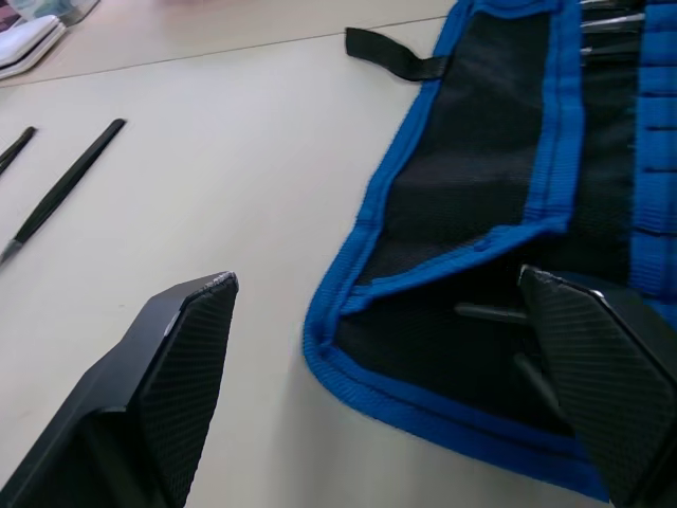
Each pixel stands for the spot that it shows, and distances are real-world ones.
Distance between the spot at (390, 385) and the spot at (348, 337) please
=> 0.018 meters
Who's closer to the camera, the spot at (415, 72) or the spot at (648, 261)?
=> the spot at (648, 261)
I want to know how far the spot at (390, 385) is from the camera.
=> 0.108 meters
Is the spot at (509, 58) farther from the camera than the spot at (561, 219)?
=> yes
